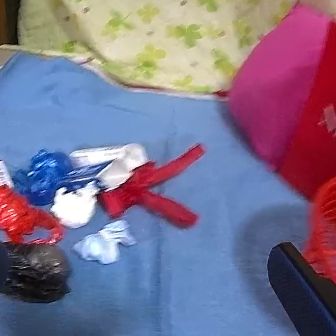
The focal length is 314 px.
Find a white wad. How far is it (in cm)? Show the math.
Pixel: (74, 209)
Opposite edges: (53, 200), (95, 208)
Apparent span = sqrt((95 - 53)^2 + (208 - 200)^2) = 43 px
Physical span ≈ 6.4 cm
Distance from the camera = focal length * physical span / apparent span = 314 * 6.4 / 43 = 46.7 cm
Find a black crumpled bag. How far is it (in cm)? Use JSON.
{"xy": [35, 269], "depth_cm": 33.5}
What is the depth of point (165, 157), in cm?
61.3
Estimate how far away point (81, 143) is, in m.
0.642
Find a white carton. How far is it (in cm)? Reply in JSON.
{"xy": [109, 158], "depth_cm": 49.5}
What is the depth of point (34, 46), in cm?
121.5
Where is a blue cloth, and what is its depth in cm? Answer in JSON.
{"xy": [171, 280], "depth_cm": 37.3}
